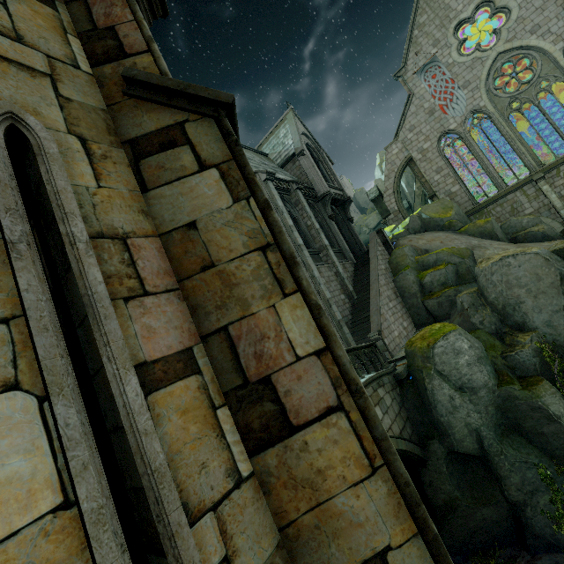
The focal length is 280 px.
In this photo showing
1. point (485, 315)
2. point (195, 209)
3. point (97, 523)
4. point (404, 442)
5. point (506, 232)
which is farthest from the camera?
point (506, 232)

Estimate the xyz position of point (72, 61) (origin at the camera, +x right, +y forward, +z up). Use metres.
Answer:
(-1.88, 2.53, 1.98)

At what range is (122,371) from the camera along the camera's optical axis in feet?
5.22

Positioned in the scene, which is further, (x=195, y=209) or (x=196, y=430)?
(x=195, y=209)

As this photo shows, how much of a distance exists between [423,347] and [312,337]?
9.91 m

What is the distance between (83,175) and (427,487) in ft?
41.8

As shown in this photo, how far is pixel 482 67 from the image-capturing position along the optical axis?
73.0 ft

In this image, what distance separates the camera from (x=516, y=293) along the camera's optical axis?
10609 millimetres

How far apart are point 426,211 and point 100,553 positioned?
26.0 meters

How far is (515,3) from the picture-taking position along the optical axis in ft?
67.9

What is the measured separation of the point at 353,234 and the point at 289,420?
2409 cm

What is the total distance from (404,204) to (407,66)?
16.1 metres

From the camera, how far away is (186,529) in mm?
1457

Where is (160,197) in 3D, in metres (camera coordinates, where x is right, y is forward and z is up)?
(-1.02, 2.37, 0.71)

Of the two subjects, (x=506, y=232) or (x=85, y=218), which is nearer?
(x=85, y=218)

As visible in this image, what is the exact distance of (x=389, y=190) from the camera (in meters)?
27.3

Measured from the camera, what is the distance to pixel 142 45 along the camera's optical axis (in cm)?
275

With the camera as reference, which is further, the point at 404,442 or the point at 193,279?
the point at 404,442

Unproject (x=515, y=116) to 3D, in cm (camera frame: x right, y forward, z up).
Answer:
(3575, 4325, 2534)

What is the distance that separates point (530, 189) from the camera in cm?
2122

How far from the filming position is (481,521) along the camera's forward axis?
9.08 m

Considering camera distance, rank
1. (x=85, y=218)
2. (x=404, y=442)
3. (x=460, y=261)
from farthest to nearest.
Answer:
(x=460, y=261) → (x=404, y=442) → (x=85, y=218)

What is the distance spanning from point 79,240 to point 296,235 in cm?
1472
